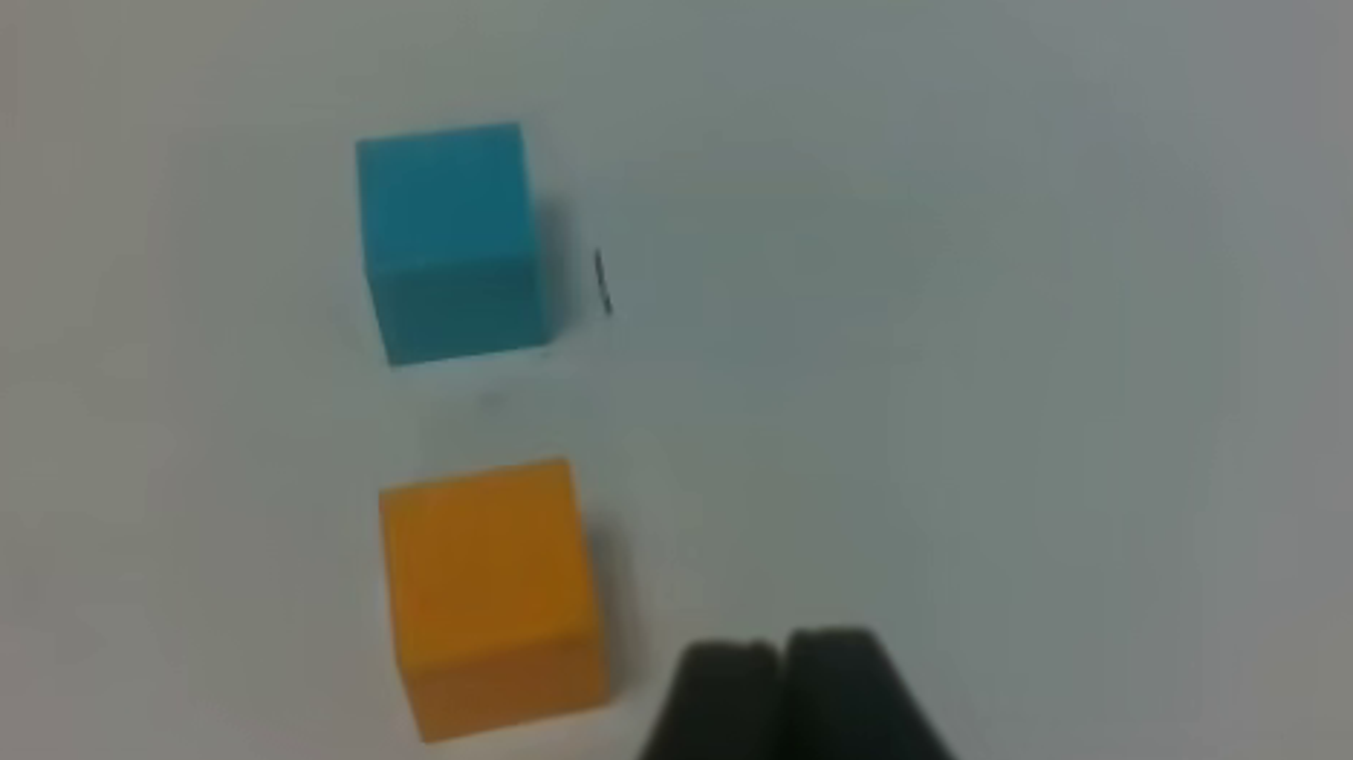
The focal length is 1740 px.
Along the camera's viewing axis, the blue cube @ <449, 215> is 16 in out.
